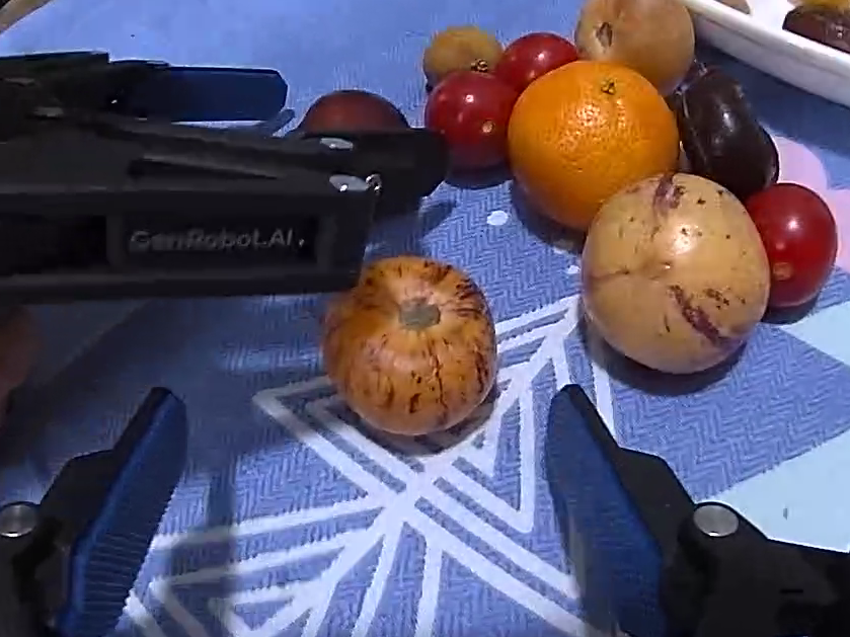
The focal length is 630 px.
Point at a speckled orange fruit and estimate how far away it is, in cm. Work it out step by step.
Location: (408, 345)
Endpoints: (408, 255), (408, 438)
Apparent size = 438 - 255 = 183 px
Real size ~ 4.0 cm
Depth = focal length * real size / apparent size = 630 * 4.0 / 183 = 13.8 cm
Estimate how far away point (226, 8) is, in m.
0.325
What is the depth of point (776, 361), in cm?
12.9
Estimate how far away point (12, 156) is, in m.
0.089
